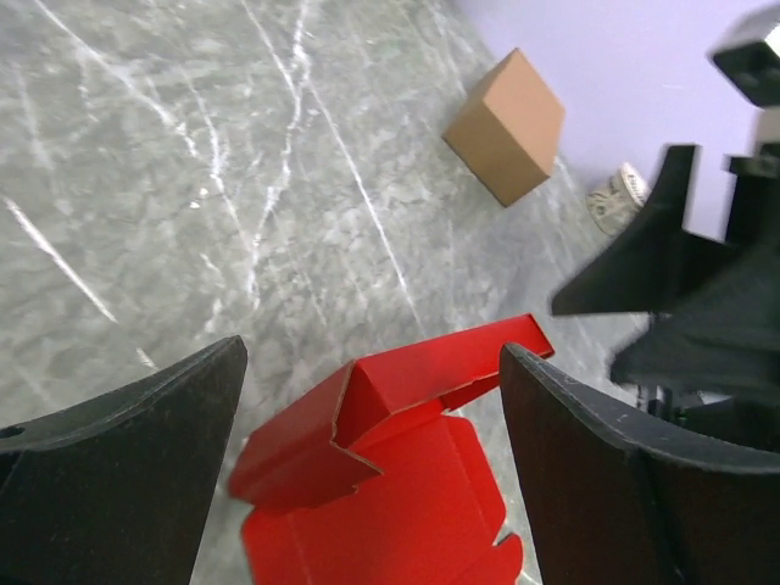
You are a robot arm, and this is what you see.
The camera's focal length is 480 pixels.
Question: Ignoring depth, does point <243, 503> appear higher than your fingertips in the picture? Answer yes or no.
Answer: No.

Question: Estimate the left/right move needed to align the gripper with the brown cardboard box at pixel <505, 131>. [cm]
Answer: 10.3 cm to the right.

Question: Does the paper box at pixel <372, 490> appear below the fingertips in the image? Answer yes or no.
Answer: Yes.

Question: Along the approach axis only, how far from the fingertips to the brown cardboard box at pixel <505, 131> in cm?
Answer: 29.2 cm.

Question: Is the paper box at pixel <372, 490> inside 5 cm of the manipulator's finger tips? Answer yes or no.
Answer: No.

